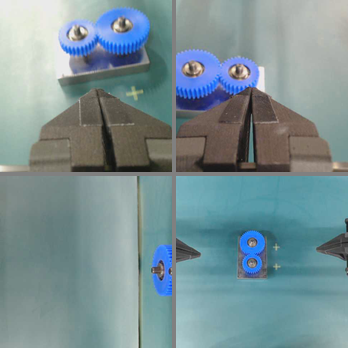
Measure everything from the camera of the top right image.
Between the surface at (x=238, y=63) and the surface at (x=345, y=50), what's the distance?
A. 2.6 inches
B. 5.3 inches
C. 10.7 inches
C

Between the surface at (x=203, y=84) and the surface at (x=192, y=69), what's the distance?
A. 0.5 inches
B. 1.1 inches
B

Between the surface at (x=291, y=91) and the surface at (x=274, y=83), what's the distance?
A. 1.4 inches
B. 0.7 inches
A

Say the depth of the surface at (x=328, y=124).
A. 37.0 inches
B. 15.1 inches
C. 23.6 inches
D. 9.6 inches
B

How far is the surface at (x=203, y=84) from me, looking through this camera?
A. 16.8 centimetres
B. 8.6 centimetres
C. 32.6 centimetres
C

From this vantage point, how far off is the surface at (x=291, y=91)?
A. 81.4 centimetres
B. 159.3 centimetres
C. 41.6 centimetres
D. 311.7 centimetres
C

